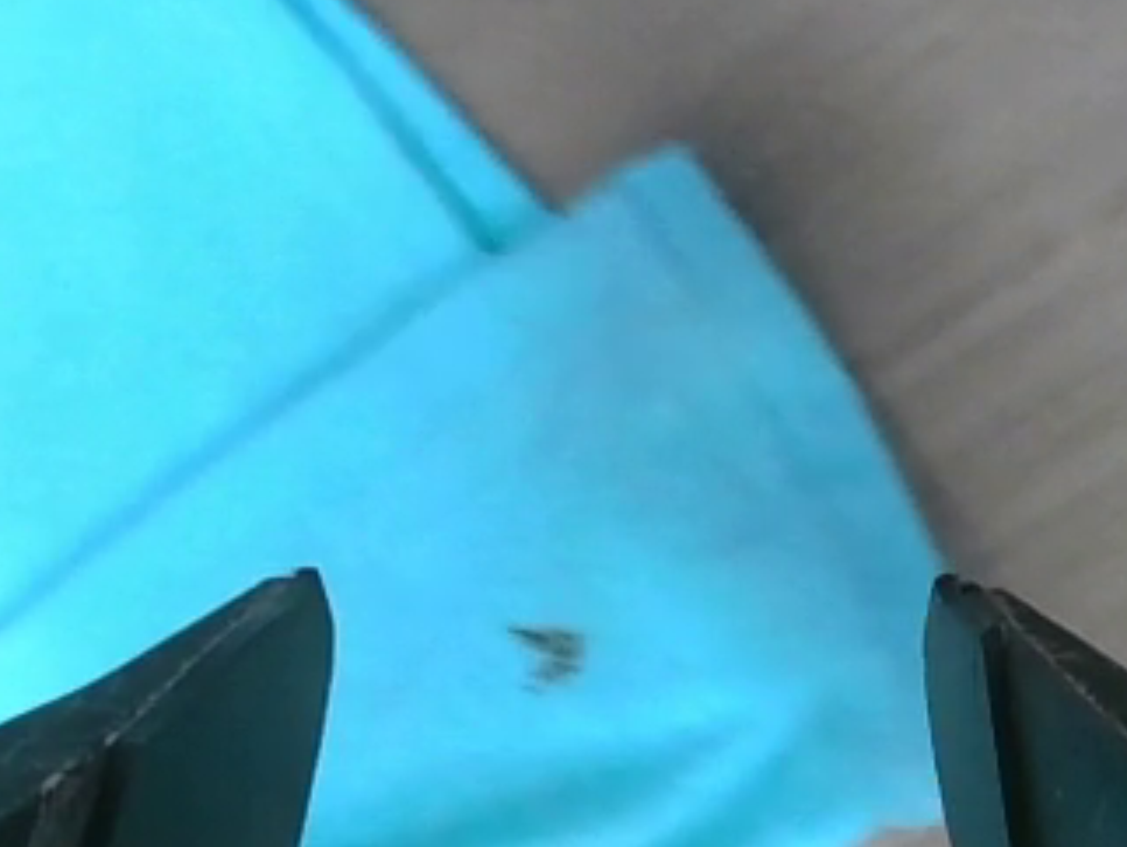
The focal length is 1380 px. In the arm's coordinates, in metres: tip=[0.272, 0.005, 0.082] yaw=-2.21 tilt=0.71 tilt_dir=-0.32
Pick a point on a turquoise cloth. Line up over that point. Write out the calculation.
Turquoise cloth: pixel (22, 274)
Going straight down, the gripper lands at: (752, 471)
Error right in the picture ≈ -0.130 m
Error up in the picture ≈ 0.028 m
Picture right, in the arm's axes = (cos(yaw), sin(yaw)) = (cos(-2.21), sin(-2.21)) = (-0.597, -0.803)
Picture up, in the arm's axes = (-sin(yaw), cos(yaw)) = (0.803, -0.597)
Move = error right × picture right + error up × picture up = -0.130 × (-0.597, -0.803) + 0.028 × (0.803, -0.597) = (0.100, 0.088) m
Goal = tip + move = (0.272, 0.005) + (0.100, 0.088) = (0.372, 0.093) m
Distance to move = √(0.100² + 0.088²) = 0.133 m
Already lined up (within 0.02 m)? 0.133 ≥ 0.02, so no
